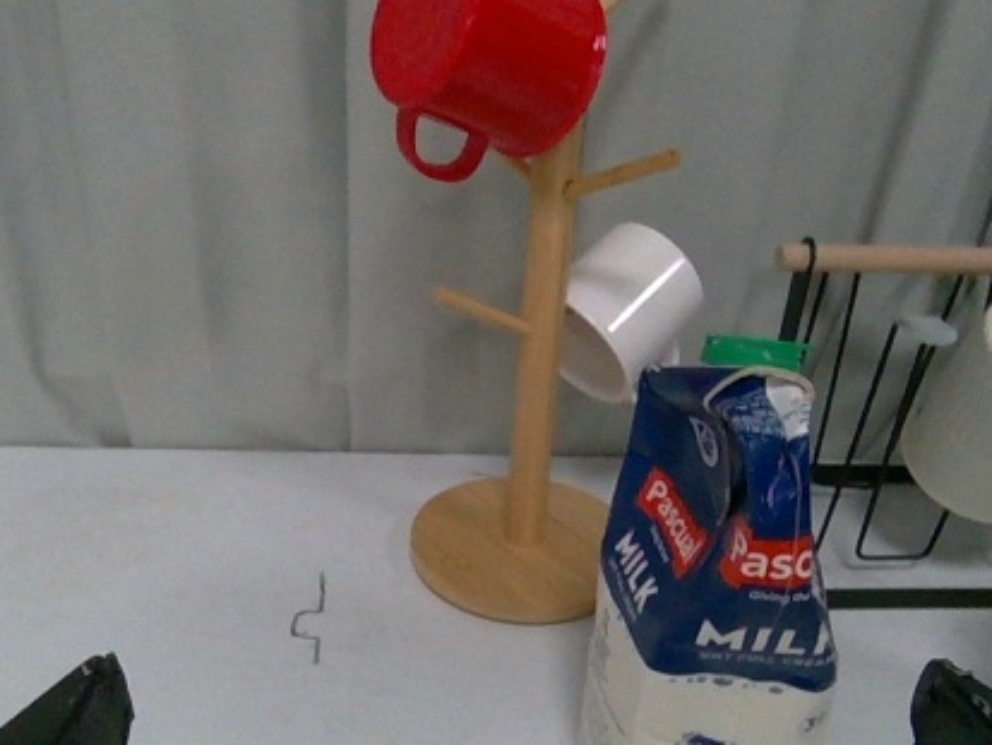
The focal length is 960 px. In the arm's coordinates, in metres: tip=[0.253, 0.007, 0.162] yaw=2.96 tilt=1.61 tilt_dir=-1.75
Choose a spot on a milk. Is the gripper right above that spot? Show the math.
Milk: pixel (716, 640)
Spot straight below the gripper: below the picture
Gap right in the picture ~ 0.090 m
Gap up in the picture ~ 0.160 m
Picture right, in the arm's axes = (cos(yaw), sin(yaw)) = (cos(2.96), sin(2.96)) = (-0.984, 0.181)
Picture up, in the arm's axes = (-sin(yaw), cos(yaw)) = (-0.181, -0.984)
Move = gap right * picture right + gap up * picture up = 0.090 * (-0.984, 0.181) + 0.160 * (-0.181, -0.984) = (-0.118, -0.141) m
Target = tip + move = (0.253, 0.007) + (-0.118, -0.141) = (0.135, -0.134) m
Distance to move = sqrt((-0.118)**2 + (-0.141)**2) = 0.184 m
Lined up (within 0.02 m)? 0.184 >= 0.02, so no
